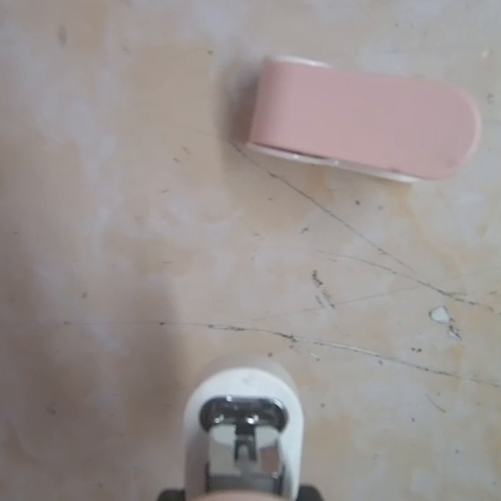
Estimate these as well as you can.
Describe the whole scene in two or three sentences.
A pink and white object with a rounded end lies on a pale, scratched surface near the top right. At the bottom of the view is a white piece with a shiny metal part, with small dark tips on either side of it.
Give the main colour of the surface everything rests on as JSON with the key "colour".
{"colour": "beige"}
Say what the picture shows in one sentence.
The picture shows a pink and white object lying on a worn, light-coloured surface, with a white and metal item at the bottom edge.
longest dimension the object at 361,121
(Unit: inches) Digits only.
2.4
